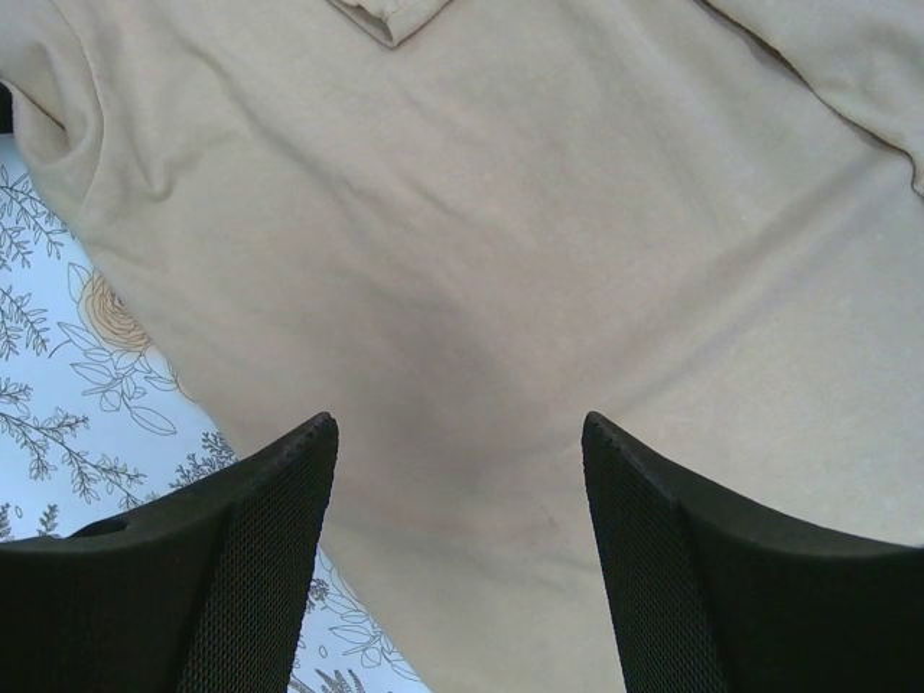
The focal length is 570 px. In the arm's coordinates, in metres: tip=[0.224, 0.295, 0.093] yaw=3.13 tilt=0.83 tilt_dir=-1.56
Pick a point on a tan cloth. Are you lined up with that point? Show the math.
Tan cloth: pixel (501, 227)
Spot straight below the gripper: (462, 392)
Offset right in the image: about 0.015 m
Offset up in the image: about 0.064 m
Image right, in the arm's axes = (cos(yaw), sin(yaw)) = (cos(3.13), sin(3.13)) = (-1.000, 0.012)
Image up, in the arm's axes = (-sin(yaw), cos(yaw)) = (-0.012, -1.000)
Move = offset right * image right + offset up * image up = 0.015 * (-1.000, 0.012) + 0.064 * (-0.012, -1.000) = (-0.016, -0.064) m
New position = tip + move = (0.224, 0.295) + (-0.016, -0.064) = (0.208, 0.231) m
Distance to move = sqrt((-0.016)^2 + (-0.064)^2) = 0.066 m
Lined up (within 0.02 m)? 0.066 >= 0.02, so no
